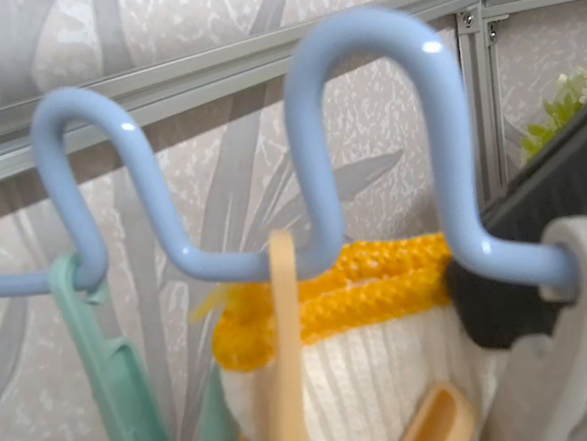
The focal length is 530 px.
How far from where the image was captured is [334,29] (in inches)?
2.86

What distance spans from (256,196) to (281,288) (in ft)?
1.163

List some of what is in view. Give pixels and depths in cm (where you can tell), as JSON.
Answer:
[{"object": "orange clip", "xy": [288, 424]}, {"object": "glove", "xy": [376, 390], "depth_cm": 9.2}, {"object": "grey clip", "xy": [575, 358], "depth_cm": 7.6}]

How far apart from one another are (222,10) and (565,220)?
365 millimetres

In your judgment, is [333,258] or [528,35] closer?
[333,258]

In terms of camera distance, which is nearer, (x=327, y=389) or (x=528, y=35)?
(x=327, y=389)

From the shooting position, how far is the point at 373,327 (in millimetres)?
91

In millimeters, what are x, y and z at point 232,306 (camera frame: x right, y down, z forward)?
(-11, 14, 94)

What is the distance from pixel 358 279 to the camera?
0.306 ft

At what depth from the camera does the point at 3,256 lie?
30.4 cm

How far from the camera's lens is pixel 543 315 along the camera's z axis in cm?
8.4

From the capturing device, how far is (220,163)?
0.409 m

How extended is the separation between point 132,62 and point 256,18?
11.7 cm

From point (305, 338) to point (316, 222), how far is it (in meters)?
0.019

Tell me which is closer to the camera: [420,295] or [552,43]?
[420,295]

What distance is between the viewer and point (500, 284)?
0.085 metres

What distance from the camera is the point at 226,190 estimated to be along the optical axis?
0.414 meters

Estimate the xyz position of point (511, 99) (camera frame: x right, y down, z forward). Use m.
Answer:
(0.268, -0.138, 0.644)
